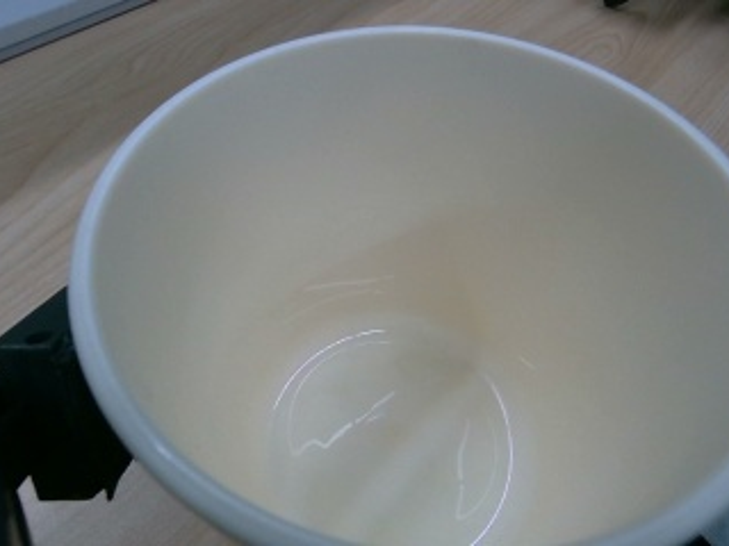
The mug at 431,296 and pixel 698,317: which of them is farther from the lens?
The mug at 431,296.
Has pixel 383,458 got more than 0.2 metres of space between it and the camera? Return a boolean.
False
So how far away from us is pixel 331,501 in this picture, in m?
0.121 metres.
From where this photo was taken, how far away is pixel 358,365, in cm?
15.3 centimetres.
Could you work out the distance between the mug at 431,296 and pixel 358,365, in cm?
3.1 centimetres.
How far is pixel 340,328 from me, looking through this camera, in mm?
157 millimetres.
